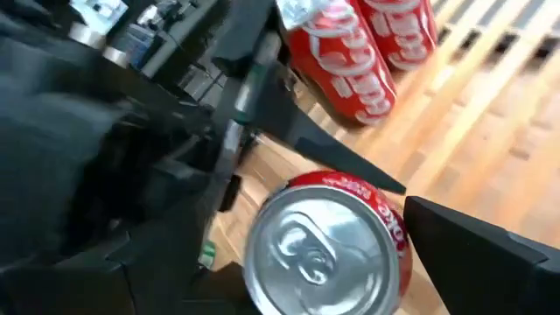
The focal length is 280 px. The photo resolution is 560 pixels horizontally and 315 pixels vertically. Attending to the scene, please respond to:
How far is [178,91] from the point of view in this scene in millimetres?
915

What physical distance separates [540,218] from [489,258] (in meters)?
0.14

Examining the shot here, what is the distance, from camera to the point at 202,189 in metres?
0.13

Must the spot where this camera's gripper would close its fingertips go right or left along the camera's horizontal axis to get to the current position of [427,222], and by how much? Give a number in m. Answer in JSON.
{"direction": "right", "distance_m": 0.036}

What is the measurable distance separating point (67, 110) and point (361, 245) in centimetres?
10.2

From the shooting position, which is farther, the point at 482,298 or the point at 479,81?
the point at 479,81

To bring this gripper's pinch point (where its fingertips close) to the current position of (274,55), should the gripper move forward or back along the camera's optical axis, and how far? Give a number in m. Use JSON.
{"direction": "forward", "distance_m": 0.030}

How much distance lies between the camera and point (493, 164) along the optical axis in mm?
191

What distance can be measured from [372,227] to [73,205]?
96 mm

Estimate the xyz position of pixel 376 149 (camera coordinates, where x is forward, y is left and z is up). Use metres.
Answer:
(0.246, -0.079, 0.007)

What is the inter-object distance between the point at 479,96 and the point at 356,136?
10.0cm

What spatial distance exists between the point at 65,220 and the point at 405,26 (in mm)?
247

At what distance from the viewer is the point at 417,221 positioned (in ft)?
0.32

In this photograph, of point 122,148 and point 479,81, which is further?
point 479,81

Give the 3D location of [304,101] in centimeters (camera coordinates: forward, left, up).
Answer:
(32.8, -2.2, 6.4)

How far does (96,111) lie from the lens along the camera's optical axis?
8.5 cm

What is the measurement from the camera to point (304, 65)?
20.1 cm

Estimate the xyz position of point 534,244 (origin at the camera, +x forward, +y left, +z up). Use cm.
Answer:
(6.8, -6.0, -2.1)

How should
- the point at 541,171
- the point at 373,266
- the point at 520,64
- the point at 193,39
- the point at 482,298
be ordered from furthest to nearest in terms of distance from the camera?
the point at 193,39 → the point at 520,64 → the point at 541,171 → the point at 373,266 → the point at 482,298

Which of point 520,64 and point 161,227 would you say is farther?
point 520,64

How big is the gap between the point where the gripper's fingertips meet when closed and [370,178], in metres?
0.04

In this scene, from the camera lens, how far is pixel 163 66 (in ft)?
2.76

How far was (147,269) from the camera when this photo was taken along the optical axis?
0.220 feet

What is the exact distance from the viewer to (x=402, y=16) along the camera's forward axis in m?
0.22

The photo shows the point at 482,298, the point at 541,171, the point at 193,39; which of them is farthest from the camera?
the point at 193,39

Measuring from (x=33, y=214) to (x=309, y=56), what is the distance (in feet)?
0.55

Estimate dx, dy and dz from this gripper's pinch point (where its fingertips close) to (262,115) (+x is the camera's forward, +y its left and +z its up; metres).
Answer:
(0.020, 0.021, 0.037)
